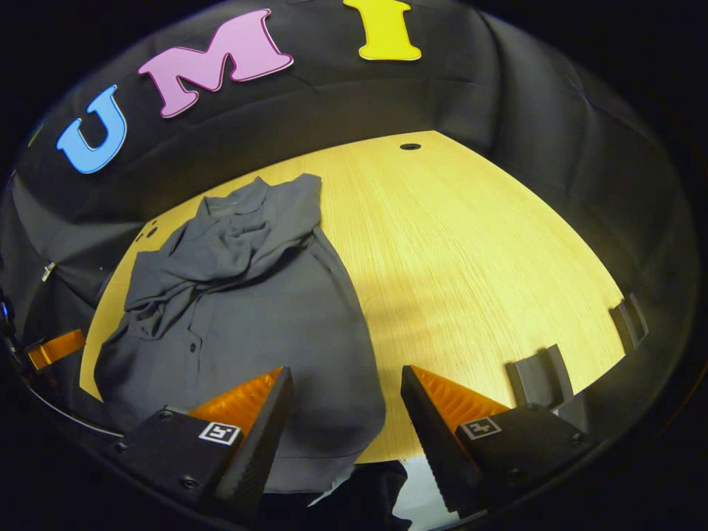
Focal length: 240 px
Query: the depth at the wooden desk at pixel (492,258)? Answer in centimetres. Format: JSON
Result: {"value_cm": 25.4}
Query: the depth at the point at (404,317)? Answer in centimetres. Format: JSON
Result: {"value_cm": 23.1}
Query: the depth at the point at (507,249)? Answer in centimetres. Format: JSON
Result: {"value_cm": 25.7}
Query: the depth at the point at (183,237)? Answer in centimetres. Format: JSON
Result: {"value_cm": 48.1}
